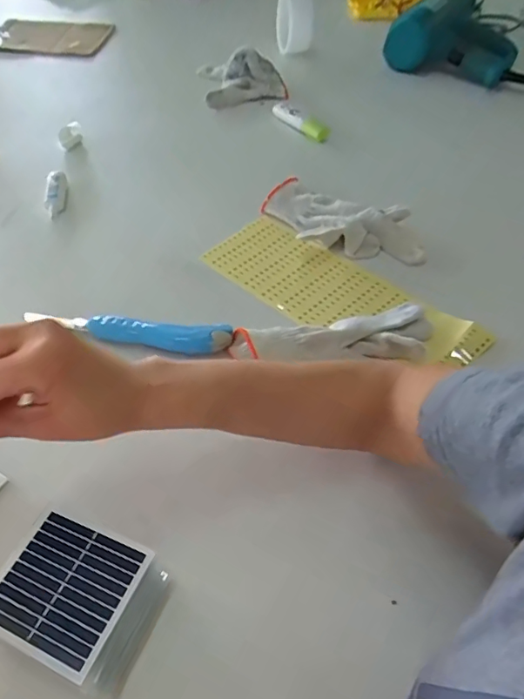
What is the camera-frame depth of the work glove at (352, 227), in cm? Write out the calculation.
Opposite edges: (260, 208), (424, 254)
Actual span parallel to the image plane ≈ 19.3 cm
Apparent span = √((424 - 260)² + (254 - 208)²) = 170 px
Focal length ≈ 510 px
Depth = focal length × actual span / apparent span = 510 × 19.3 / 170 = 57.9 cm
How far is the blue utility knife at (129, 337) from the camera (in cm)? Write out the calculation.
Opposite edges: (25, 321), (233, 338)
Actual span parallel to the image plane ≈ 20.4 cm
Apparent span = √((233 - 25)² + (338 - 321)²) = 209 px
Depth = focal length × actual span / apparent span = 510 × 20.4 / 209 = 49.8 cm
